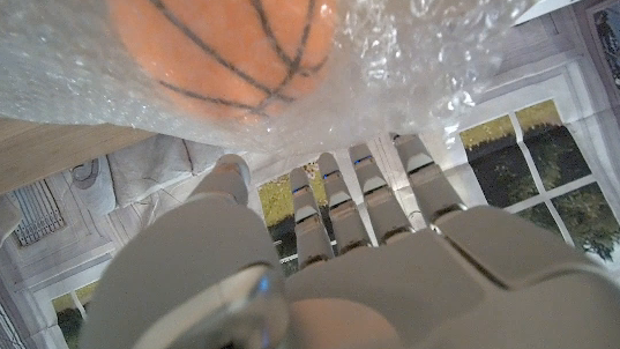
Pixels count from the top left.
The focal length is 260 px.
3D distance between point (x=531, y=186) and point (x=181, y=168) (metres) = 0.601
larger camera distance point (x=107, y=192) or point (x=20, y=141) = point (x=107, y=192)
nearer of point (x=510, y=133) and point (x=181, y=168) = point (x=510, y=133)
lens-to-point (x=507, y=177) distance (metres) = 0.375
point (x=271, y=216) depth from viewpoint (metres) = 0.453
